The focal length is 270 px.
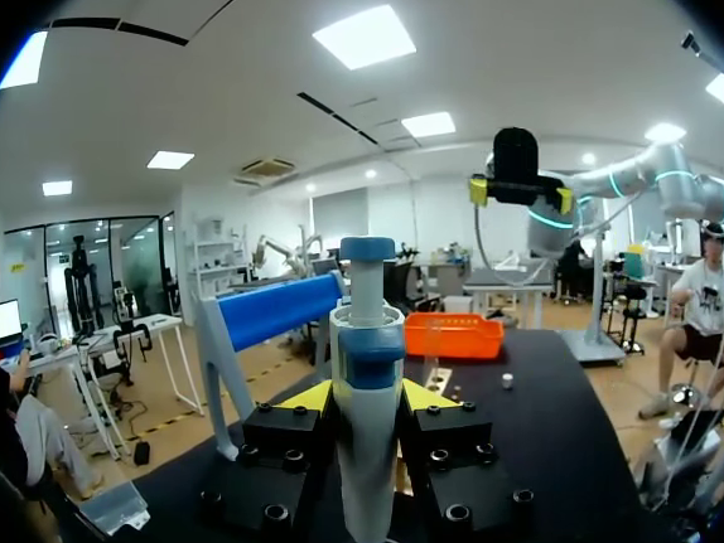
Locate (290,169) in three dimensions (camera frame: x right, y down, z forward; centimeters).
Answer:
(-124.3, -179.4, 434.1)

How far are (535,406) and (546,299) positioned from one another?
15.529ft

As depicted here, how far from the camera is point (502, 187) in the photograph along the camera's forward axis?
0.309 m

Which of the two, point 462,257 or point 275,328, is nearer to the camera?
point 275,328

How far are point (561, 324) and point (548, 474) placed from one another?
3448mm

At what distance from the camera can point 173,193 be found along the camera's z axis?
13.397ft

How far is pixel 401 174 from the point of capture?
199.84 inches

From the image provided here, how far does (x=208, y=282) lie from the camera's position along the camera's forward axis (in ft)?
13.684

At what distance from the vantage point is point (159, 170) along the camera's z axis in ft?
9.823

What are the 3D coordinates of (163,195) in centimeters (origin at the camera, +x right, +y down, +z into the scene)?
(-396.3, -156.0, 412.4)

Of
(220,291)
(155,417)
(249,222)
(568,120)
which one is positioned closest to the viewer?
(155,417)

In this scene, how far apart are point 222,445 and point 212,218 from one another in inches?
190.24

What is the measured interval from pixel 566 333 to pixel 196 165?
17.505 ft

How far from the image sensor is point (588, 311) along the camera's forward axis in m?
2.960

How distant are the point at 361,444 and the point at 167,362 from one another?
7.726 ft

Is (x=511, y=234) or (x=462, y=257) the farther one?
(x=511, y=234)

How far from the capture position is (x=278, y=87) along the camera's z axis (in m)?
1.950

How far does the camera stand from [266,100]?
2.121 metres

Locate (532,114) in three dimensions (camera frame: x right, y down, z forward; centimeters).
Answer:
(206.6, -196.1, 236.0)

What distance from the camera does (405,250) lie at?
4927 millimetres

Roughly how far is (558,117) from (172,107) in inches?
170.12

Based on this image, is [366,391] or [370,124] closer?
[366,391]

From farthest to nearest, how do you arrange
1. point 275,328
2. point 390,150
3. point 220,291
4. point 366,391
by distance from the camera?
1. point 220,291
2. point 390,150
3. point 275,328
4. point 366,391
